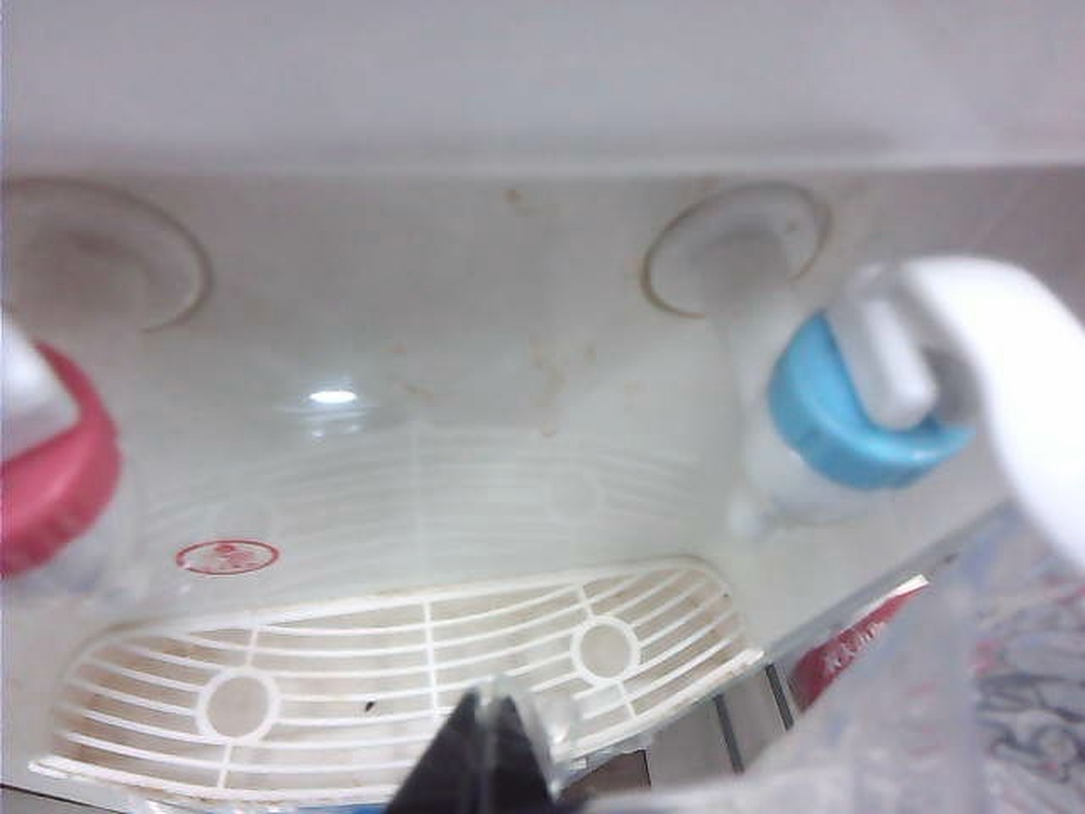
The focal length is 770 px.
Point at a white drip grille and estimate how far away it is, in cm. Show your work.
Pixel: (424, 662)
Endpoints: (53, 739), (759, 651)
Size in pixels = sqrt((759 - 53)^2 + (739 - 651)^2) = 711 px
True size: about 23.5 cm
Depth = focal length * true size / size in pixels = 770 * 23.5 / 711 = 25.5 cm
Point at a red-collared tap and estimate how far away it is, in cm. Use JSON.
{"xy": [51, 467], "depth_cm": 7.6}
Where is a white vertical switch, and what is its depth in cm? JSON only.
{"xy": [1001, 356], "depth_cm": 7.3}
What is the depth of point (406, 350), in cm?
14.8
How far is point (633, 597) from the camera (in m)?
0.285
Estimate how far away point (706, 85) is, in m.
0.109
